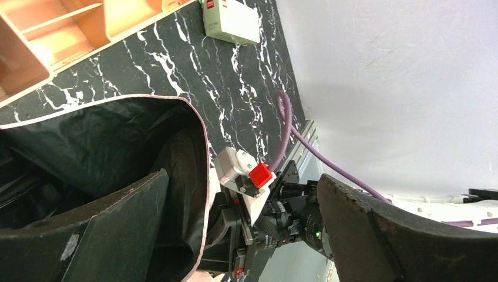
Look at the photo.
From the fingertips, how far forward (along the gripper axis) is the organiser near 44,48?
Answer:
11.6 cm
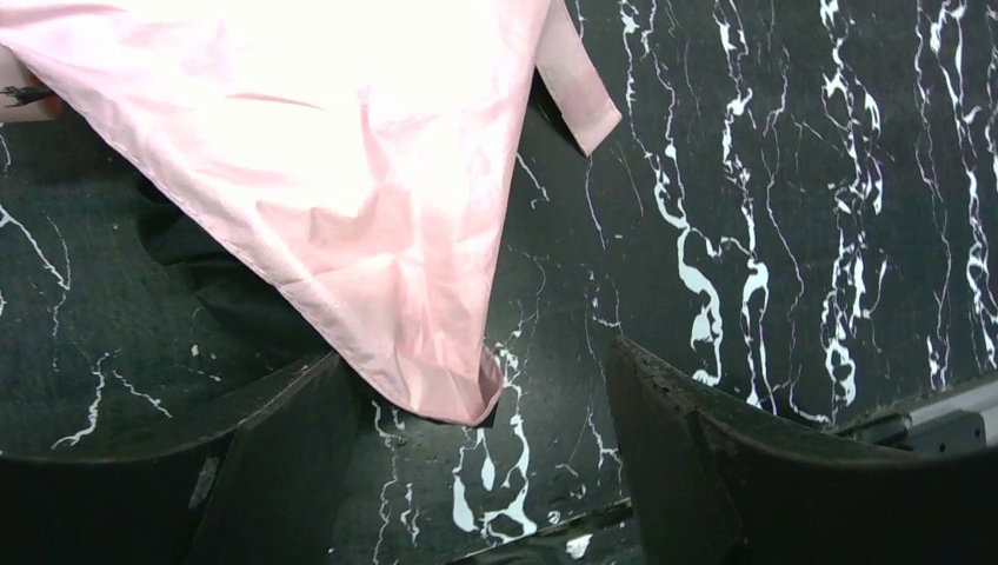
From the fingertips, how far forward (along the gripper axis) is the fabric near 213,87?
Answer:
3.3 cm
